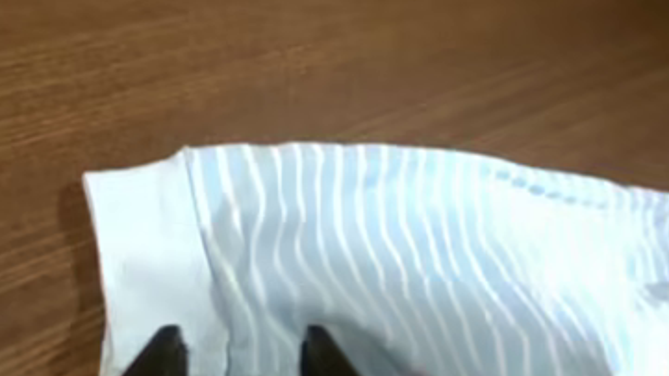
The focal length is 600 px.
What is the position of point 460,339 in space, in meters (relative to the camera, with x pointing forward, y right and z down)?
(0.218, 0.042, 0.052)

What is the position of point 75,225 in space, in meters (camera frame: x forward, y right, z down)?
(0.173, -0.078, 0.011)

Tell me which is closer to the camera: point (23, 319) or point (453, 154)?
point (23, 319)

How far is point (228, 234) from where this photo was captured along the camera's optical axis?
0.189 meters

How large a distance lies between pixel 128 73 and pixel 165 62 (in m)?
0.017

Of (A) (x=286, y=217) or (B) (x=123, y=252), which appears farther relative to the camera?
(A) (x=286, y=217)

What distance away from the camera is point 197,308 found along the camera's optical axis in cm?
17.6

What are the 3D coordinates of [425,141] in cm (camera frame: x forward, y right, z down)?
(27.0, 3.9, -2.1)

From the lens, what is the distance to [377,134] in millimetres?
257

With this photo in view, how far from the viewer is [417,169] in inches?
9.74

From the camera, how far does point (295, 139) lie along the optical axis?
233 mm

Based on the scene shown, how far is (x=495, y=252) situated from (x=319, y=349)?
180mm

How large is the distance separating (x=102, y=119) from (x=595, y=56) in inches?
12.26

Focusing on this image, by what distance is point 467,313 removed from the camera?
0.226 meters

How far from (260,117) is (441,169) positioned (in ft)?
0.258

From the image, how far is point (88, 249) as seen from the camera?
172 millimetres

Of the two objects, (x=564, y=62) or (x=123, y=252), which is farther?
(x=564, y=62)

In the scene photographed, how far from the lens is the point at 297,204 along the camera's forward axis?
207mm

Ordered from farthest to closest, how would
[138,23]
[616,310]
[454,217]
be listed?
1. [616,310]
2. [454,217]
3. [138,23]

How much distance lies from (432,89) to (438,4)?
0.066 meters

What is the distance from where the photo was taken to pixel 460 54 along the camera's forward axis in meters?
0.318

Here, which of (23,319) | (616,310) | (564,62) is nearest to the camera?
(23,319)

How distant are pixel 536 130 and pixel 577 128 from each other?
0.033 metres
